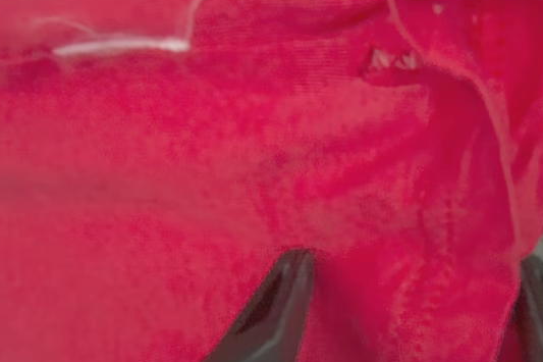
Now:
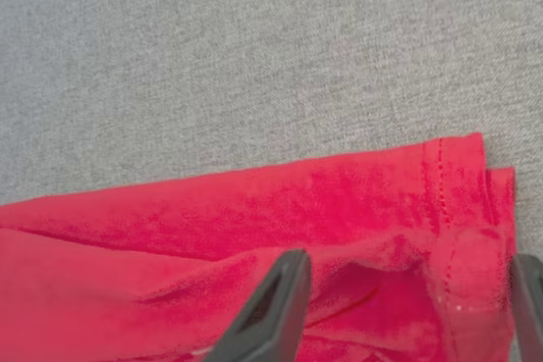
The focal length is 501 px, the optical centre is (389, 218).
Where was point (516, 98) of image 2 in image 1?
out of view
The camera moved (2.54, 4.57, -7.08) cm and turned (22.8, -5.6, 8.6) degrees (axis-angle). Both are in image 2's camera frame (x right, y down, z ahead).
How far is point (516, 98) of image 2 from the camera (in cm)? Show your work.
Match in image 1: out of view, so can't triangulate
Estimated depth ≈ 14.6 cm
